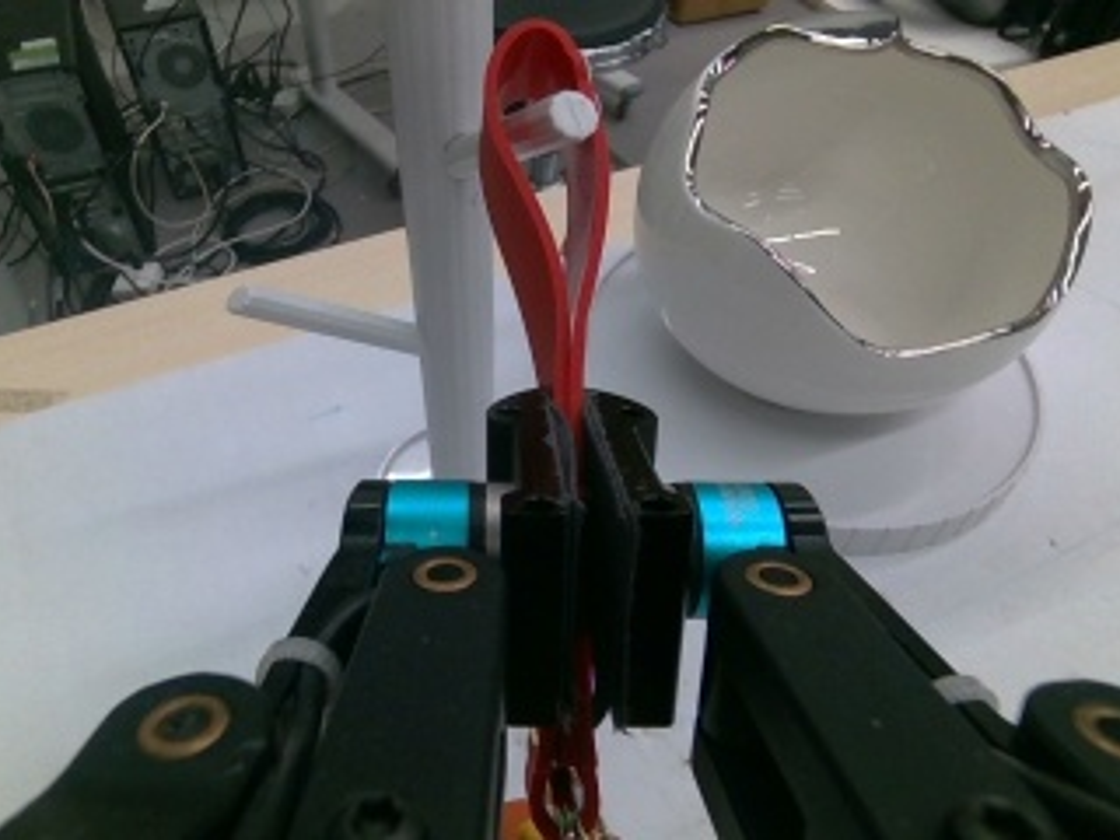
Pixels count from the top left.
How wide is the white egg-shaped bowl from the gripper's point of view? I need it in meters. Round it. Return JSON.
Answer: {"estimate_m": 0.13}
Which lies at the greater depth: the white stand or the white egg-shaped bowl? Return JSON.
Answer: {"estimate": "white egg-shaped bowl"}
